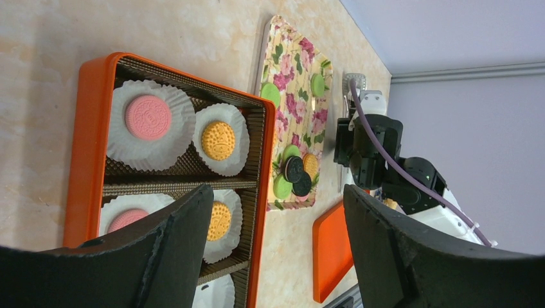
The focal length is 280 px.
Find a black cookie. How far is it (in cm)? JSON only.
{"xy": [303, 185], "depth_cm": 50.4}
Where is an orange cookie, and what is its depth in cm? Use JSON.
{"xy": [218, 134], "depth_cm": 33.9}
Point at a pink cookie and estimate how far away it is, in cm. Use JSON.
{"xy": [148, 115], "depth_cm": 26.9}
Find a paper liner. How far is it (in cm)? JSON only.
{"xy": [148, 155], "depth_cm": 27.5}
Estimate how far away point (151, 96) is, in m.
0.27
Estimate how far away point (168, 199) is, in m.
0.29
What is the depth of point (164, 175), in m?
0.29
